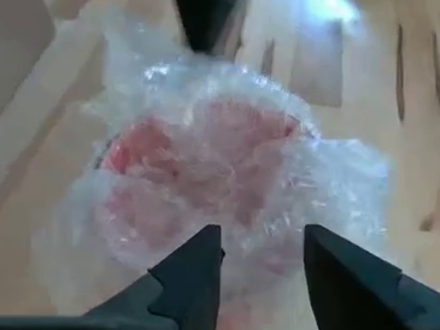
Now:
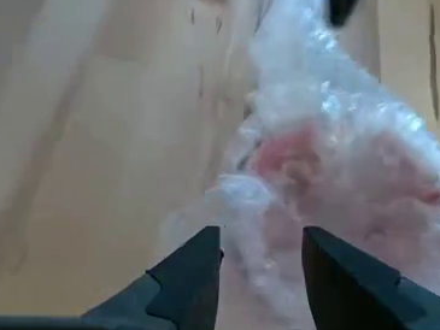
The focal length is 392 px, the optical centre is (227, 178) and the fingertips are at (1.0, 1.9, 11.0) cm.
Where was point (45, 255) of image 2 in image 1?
[0, 265]
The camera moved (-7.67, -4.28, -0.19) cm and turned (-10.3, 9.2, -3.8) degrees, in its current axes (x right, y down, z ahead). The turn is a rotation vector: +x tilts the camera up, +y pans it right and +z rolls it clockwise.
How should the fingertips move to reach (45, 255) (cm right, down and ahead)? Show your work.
Same point in image 1: (0, 265)
Lens distortion: small
Without the rotation = (0, 265) rotated by (10.3, -9.2, 3.8) degrees = (-91, 180)
Disparity in x = -91 − 45 = -136 px
Pixels from centre = -91 − 227 = -318 px
Depth = (focal length × move right − pixels from centre × move ahead) ÷ disparity = (392 × (-7.67) − (-318) × (-0.19)) ÷ (-136) = (-3006.64 − 60.42) ÷ (-136) = -3067.06 ÷ (-136) = 22.6 cm
Right of the camera = (x − centre x) × depth ÷ focal length = (45 − 227) × 22.6 ÷ 392 = -10.5 cm
Down from the camera = (y − centre y) × depth ÷ focal length = (255 − 178) × 22.6 ÷ 392 = 4.4 cm
Offset = (right, down, depth) − fingertips = (-10.5, 4.4, 22.6) − (1.0, 1.9, 11.0) = (-11.5, 2.5, 11.6) cm
If I closed now, would that point be between the fingertips? no
